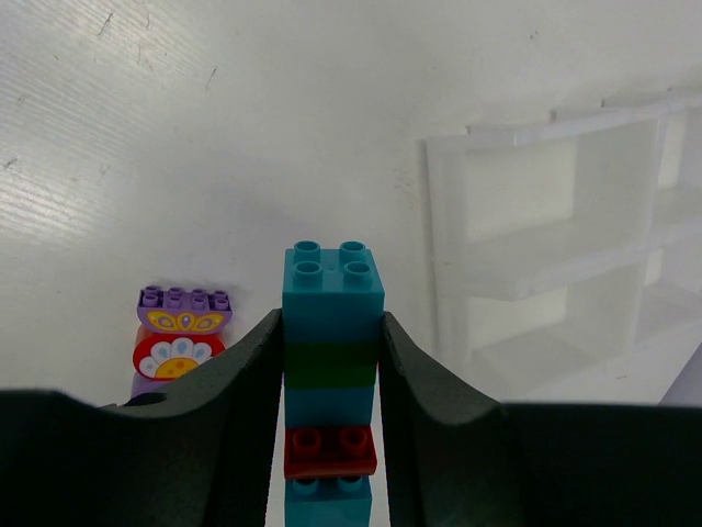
Input: Next: depth of the surface at (x=539, y=96) minus depth of the surface at (x=26, y=33). In cm, please. Number only.
Output: 13.3
Input: What's the range from the camera to the surface at (x=197, y=92)? In cm, please. Number only.
Output: 28.4
Input: What distance is the surface at (x=42, y=446) from the camera at? In cm, please. Number only.
Output: 3.6
Input: Ranking the surface at (x=297, y=291) and the surface at (x=110, y=206) by distance from the camera, which comes out farther?
Output: surface at (x=110, y=206)
Input: Is the surface at (x=38, y=199) at less than 13cm from the camera? Return a boolean.
Output: False
